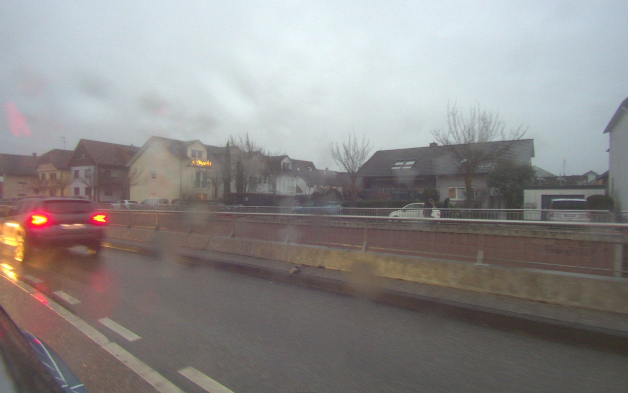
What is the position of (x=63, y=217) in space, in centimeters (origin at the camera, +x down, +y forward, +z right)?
(50, 748, -562)

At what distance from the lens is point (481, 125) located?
620 inches

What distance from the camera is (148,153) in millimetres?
43060

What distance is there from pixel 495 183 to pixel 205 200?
3329cm

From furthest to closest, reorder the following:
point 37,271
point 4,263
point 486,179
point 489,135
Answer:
point 486,179
point 489,135
point 4,263
point 37,271

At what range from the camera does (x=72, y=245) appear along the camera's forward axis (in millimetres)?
7567

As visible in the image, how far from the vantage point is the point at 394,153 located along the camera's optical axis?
41.4 m

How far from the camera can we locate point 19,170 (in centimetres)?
7376

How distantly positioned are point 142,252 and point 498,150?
1440cm

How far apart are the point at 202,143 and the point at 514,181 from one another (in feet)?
115

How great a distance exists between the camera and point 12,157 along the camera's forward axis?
251ft

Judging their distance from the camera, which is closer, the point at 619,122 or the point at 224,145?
the point at 619,122

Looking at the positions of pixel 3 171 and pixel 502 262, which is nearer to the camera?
pixel 502 262

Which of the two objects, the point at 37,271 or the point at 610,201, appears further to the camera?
the point at 610,201

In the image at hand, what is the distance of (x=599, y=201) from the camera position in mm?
20671

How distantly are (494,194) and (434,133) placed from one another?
21015 millimetres

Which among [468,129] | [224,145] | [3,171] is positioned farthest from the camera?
[3,171]

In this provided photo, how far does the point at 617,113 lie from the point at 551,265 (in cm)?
1612

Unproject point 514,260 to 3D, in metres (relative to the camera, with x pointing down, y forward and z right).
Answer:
(2.24, 11.62, 7.30)

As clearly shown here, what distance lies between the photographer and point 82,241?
310 inches

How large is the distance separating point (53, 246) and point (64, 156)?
65023 mm

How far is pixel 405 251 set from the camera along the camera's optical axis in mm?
14169

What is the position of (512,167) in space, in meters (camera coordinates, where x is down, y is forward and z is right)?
(-2.17, 26.27, 16.35)
